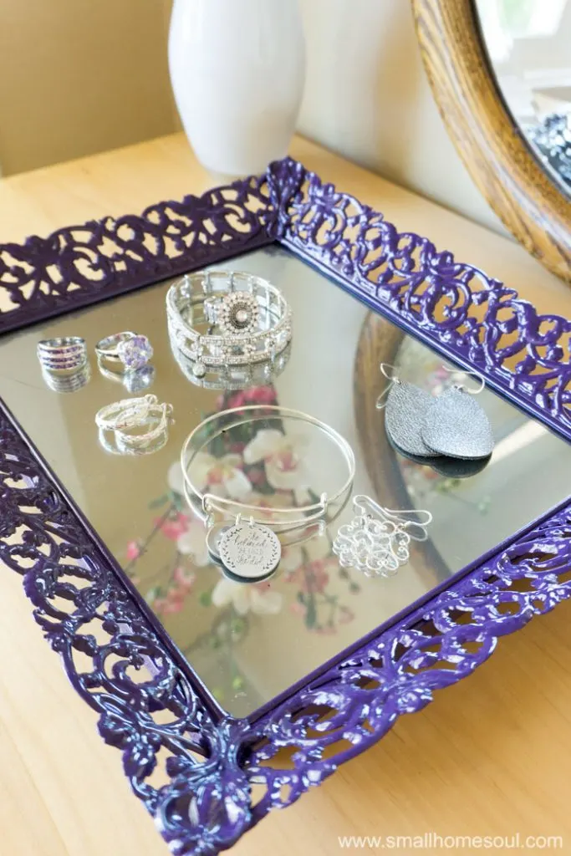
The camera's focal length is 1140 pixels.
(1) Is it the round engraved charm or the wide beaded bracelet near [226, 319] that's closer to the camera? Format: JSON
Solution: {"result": "round engraved charm"}
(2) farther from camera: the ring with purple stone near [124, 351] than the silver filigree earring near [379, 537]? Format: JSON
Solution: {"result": true}
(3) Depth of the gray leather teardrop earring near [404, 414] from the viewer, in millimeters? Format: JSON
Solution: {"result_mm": 461}
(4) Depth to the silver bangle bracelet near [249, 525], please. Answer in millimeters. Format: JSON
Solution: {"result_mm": 416}
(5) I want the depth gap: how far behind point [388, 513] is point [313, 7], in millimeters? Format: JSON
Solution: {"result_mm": 242}
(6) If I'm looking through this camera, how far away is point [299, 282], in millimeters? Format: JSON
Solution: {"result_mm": 554}
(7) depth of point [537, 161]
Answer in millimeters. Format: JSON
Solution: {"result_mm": 528}
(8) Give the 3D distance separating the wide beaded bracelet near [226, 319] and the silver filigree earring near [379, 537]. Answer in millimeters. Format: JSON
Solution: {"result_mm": 148}
